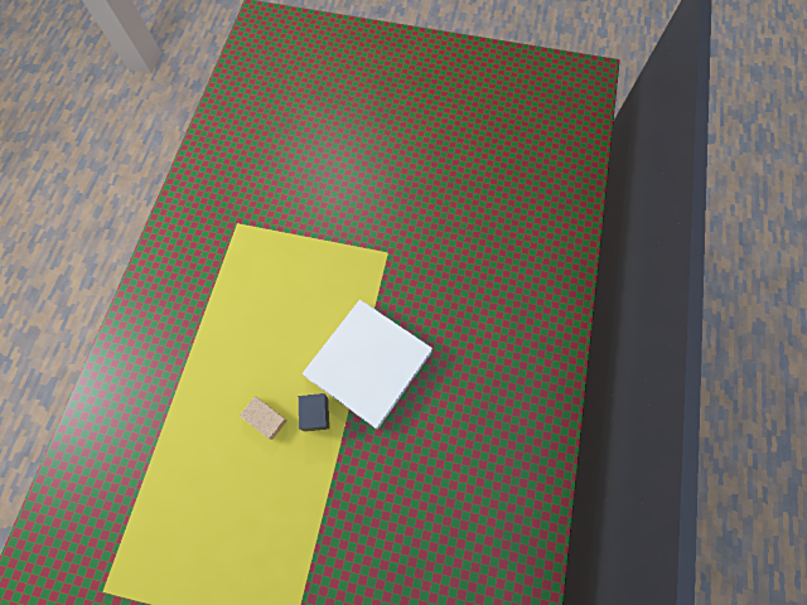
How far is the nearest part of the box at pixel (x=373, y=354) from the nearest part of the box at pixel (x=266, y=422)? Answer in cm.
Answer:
7.7
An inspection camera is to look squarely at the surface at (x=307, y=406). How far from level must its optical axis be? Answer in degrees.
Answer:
90
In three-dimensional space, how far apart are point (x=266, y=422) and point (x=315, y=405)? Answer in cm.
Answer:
9.1
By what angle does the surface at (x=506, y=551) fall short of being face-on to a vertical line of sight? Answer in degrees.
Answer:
0
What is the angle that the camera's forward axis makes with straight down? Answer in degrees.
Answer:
20
